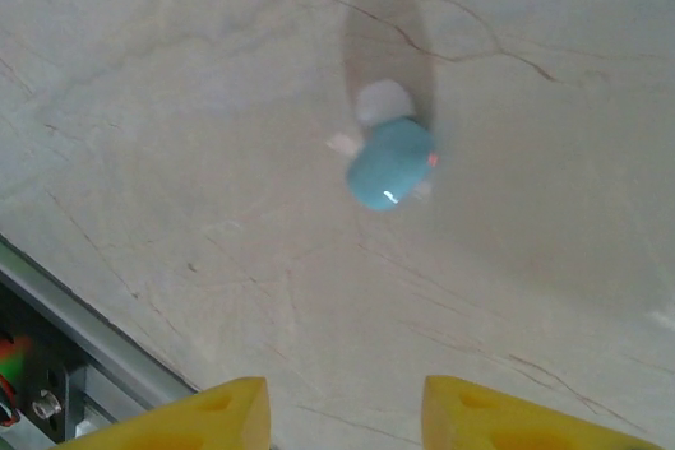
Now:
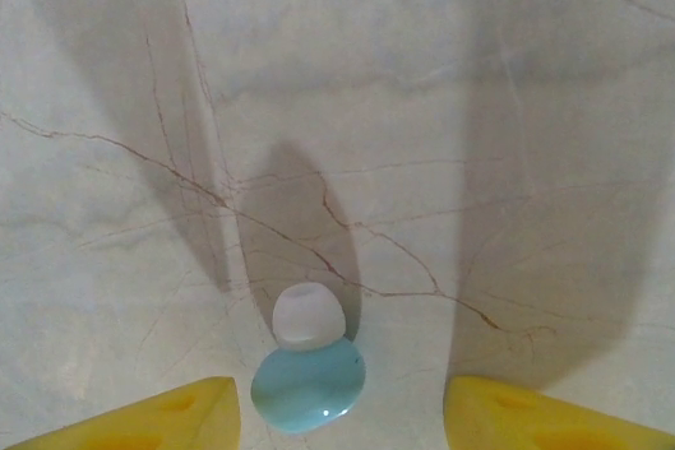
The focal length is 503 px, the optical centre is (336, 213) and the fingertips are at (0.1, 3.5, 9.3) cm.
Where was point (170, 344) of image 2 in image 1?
[280, 137]
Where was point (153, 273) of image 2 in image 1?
[270, 70]
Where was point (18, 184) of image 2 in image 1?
[176, 5]
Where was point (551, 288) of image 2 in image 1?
[599, 31]
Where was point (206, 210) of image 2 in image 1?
[312, 3]
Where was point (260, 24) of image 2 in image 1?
out of view
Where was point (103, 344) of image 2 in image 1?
[229, 144]
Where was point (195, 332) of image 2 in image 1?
[299, 121]
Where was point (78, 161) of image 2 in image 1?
out of view
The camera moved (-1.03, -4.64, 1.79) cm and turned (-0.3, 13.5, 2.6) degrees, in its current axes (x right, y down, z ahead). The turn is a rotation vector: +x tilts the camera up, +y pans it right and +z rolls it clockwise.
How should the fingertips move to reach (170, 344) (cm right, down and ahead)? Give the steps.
Same point in image 1: (280, 137)
Lens distortion: small
Without the rotation = (280, 137) rotated by (0.3, -13.5, -2.6) degrees = (151, 135)
Parallax in y = 135 - 344 = -209 px
Pixels from centre = 135 - 213 = -78 px
Depth = (focal length × move down - pixels from centre × move ahead) / parallax = (503 × (-4.64) - (-78) × 1.79) / (-209) = (-2333.92 - (-139.62)) / (-209) = -2194.3 / (-209) = 10.5 cm
Right of the camera = (x - centre x) × depth / focal length = (170 - 336) × 10.5 / 503 = -3.5 cm
Down from the camera = (y - centre y) × depth / focal length = (344 - 213) × 10.5 / 503 = 2.7 cm
From the fingertips = (right, down, depth) - fingertips = (-3.5, 2.7, 10.5) - (0.1, 3.5, 9.3) = (-3.6, -0.8, 1.2) cm
If I closed now, would that point be between the fingertips? maybe
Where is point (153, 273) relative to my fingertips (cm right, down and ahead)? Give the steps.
Same point in image 1: (270, 70)
Lens distortion: small
Without the rotation = (270, 70) rotated by (0.3, -13.5, -2.6) degrees = (136, 64)
Parallax in y = 64 - 273 = -209 px
Pixels from centre = 64 - 213 = -149 px
Depth = (focal length × move down - pixels from centre × move ahead) / parallax = (503 × (-4.64) - (-149) × 1.79) / (-209) = (-2333.92 - (-266.71)) / (-209) = -2067.21 / (-209) = 9.9 cm
Right of the camera = (x - centre x) × depth / focal length = (153 - 336) × 9.9 / 503 = -3.6 cm
Down from the camera = (y - centre y) × depth / focal length = (273 - 213) × 9.9 / 503 = 1.2 cm
From the fingertips = (right, down, depth) - fingertips = (-3.6, 1.2, 9.9) - (0.1, 3.5, 9.3) = (-3.7, -2.3, 0.6) cm
If I closed now, would that point be between the fingertips? no
